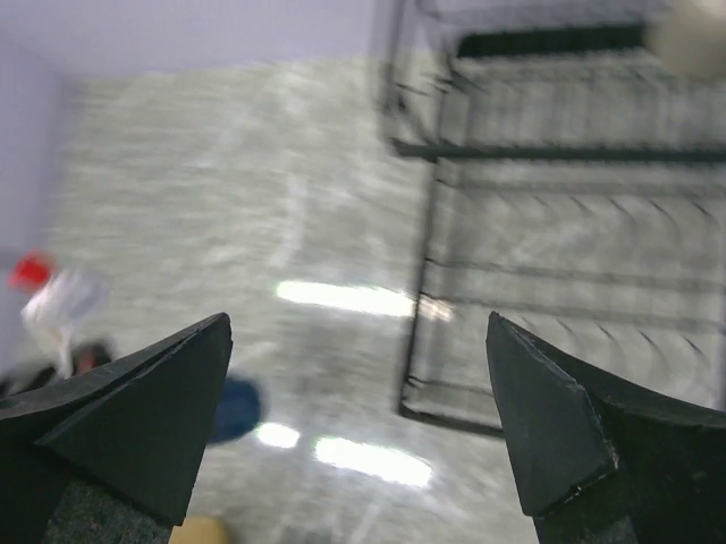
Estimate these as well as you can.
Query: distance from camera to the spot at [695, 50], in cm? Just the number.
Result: 25.6
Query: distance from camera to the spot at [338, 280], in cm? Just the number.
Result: 54.9
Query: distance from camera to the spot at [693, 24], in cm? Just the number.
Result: 24.7
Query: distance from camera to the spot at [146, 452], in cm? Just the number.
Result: 9.6
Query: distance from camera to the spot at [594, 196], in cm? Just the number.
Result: 46.7
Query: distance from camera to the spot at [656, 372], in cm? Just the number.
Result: 42.3
